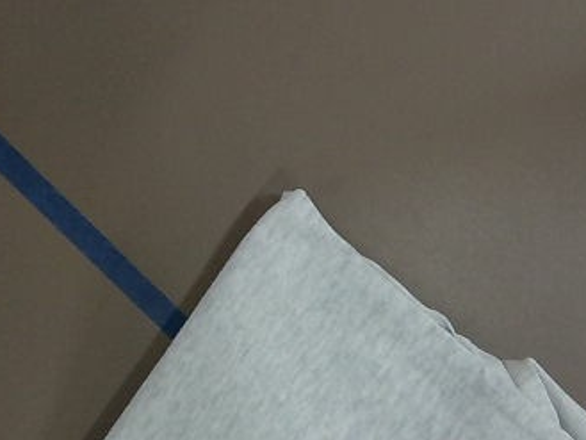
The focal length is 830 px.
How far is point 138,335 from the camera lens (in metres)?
0.306

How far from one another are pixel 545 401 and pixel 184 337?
0.528 feet

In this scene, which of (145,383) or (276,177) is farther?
(276,177)

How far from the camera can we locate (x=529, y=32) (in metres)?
0.413

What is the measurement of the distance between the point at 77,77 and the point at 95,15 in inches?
1.05

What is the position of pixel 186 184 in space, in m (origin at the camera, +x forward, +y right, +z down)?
(0.324, -0.042, -0.014)

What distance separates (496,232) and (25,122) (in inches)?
8.43

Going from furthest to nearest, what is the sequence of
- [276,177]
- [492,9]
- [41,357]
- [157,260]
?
[492,9]
[276,177]
[157,260]
[41,357]

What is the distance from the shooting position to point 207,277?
322 millimetres

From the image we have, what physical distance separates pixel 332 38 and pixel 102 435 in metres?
0.191

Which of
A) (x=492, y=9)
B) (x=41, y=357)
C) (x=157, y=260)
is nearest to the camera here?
(x=41, y=357)

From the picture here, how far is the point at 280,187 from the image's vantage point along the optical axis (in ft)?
1.121

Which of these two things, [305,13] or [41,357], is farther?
[305,13]

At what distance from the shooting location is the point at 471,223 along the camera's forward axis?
1.250 feet

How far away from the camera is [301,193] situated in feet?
1.101

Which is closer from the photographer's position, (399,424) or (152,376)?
(152,376)

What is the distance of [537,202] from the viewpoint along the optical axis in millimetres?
399

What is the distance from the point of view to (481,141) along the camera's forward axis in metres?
0.389

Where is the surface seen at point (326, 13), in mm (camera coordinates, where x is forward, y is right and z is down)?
(364, 15, -91)

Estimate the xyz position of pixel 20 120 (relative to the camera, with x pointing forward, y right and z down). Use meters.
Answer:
(0.300, -0.100, -0.036)

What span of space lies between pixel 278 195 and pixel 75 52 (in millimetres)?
98

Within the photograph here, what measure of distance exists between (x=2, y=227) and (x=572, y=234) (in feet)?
0.868

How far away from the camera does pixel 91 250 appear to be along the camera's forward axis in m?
0.303
